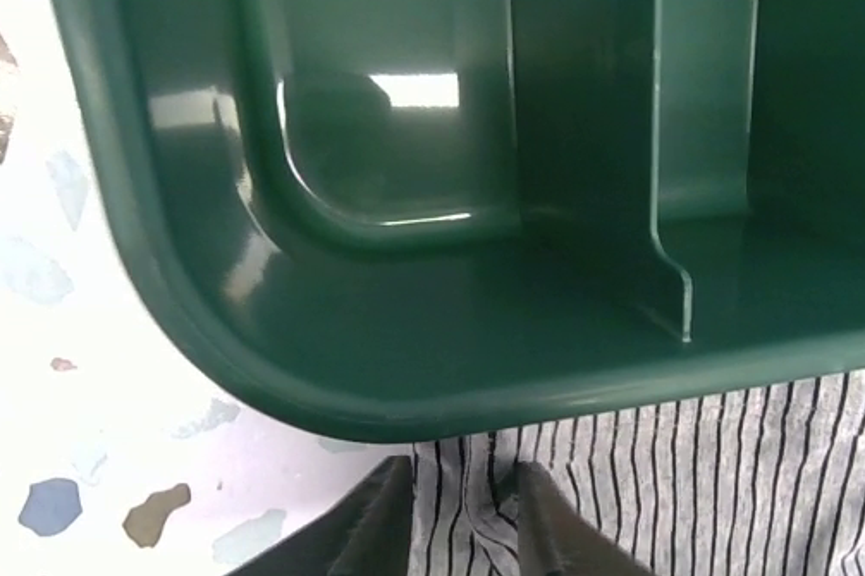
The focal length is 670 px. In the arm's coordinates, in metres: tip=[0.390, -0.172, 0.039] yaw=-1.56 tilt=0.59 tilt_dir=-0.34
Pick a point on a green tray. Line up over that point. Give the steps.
Green tray: pixel (434, 191)
Spot straight below the gripper: (449, 441)
Offset right in the image ≈ -0.003 m
Offset up in the image ≈ 0.060 m
Image right, in the arm's axes = (cos(yaw), sin(yaw)) = (cos(-1.56), sin(-1.56)) = (0.011, -1.000)
Image up, in the arm's axes = (-sin(yaw), cos(yaw)) = (1.000, 0.011)
Move = offset right · image right + offset up · image up = -0.003 · (0.011, -1.000) + 0.060 · (1.000, 0.011) = (0.060, 0.004) m
Target = tip + move = (0.390, -0.172) + (0.060, 0.004) = (0.450, -0.168) m
Distance to move = √(0.060² + 0.004²) = 0.060 m
Already lined up (within 0.02 m)? 0.060 ≥ 0.02, so no
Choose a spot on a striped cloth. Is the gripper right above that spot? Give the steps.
Striped cloth: pixel (786, 496)
Spot straight below the gripper: (449, 441)
Offset right in the image ≈ 0.095 m
Offset up in the image ≈ -0.022 m
Image right, in the arm's axes = (cos(yaw), sin(yaw)) = (cos(-1.56), sin(-1.56)) = (0.011, -1.000)
Image up, in the arm's axes = (-sin(yaw), cos(yaw)) = (1.000, 0.011)
Move = offset right · image right + offset up · image up = 0.095 · (0.011, -1.000) + (-0.022) · (1.000, 0.011) = (-0.021, -0.095) m
Target = tip + move = (0.390, -0.172) + (-0.021, -0.095) = (0.369, -0.267) m
Distance to move = √((-0.021)² + (-0.095)²) = 0.097 m
Lined up (within 0.02 m)? 0.097 ≥ 0.02, so no
